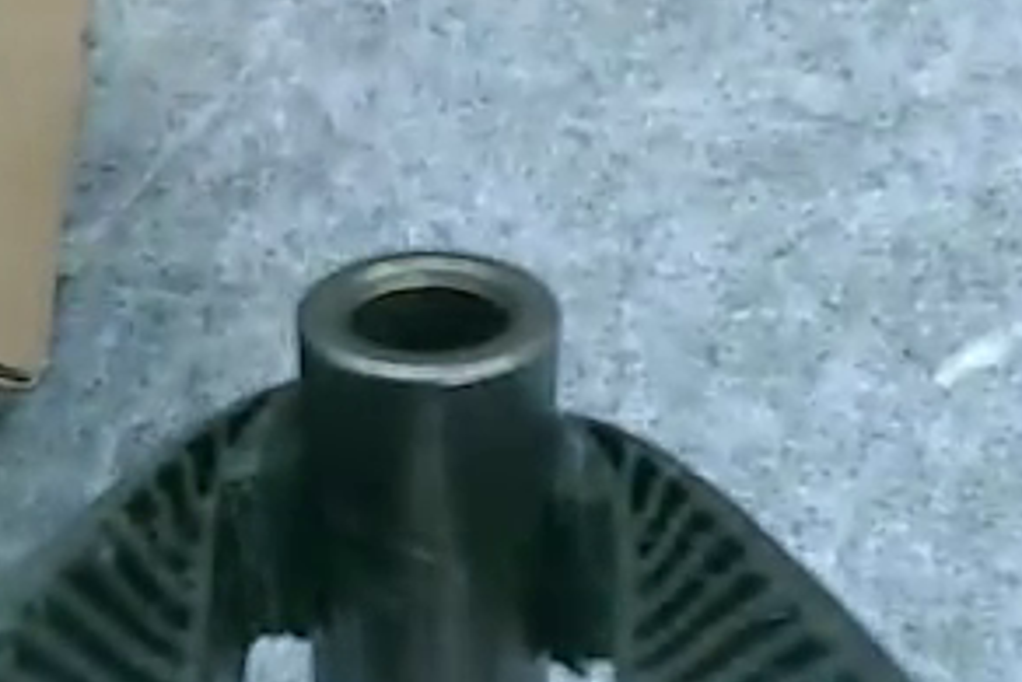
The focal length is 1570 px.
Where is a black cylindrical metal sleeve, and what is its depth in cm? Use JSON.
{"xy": [428, 421], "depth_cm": 10.8}
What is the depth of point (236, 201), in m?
0.205
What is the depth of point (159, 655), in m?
0.096
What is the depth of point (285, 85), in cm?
20.9
